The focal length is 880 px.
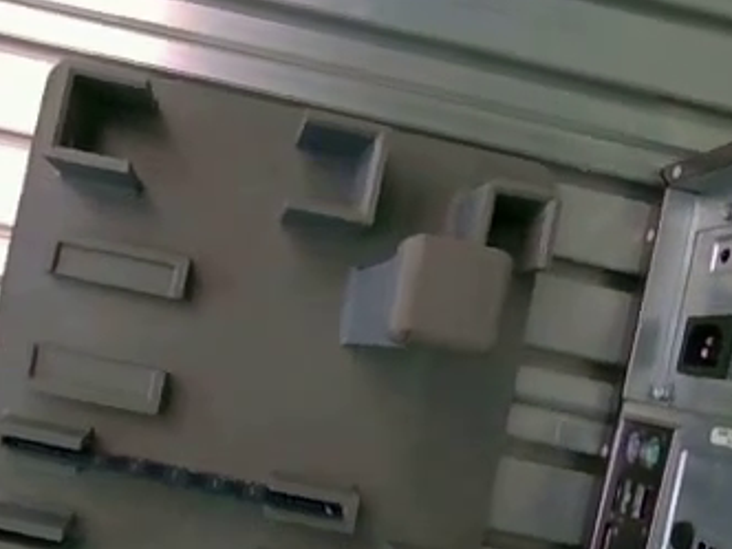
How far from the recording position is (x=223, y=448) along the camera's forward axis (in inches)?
13.83

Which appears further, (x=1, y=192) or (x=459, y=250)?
(x=1, y=192)

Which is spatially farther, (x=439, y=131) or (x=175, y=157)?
(x=439, y=131)

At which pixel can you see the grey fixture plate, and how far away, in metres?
[234,323], 0.355 metres

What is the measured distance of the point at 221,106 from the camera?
1.182ft

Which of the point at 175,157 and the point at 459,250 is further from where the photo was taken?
the point at 175,157

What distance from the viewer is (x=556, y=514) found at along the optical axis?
0.38 m

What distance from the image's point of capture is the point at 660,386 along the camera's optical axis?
375 mm

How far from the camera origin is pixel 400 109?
0.38 metres

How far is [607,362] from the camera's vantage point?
391 millimetres

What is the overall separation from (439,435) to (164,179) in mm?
155

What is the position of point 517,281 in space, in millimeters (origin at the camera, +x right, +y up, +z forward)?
(62, -3, 380)

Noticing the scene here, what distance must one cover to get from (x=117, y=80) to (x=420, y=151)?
0.421 ft

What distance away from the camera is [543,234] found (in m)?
0.34

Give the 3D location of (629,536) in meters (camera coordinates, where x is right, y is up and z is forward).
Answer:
(0.099, -0.100, 0.346)

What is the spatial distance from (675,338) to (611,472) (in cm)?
6.1

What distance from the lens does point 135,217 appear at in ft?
1.15

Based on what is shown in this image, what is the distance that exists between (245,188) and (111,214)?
0.06 m
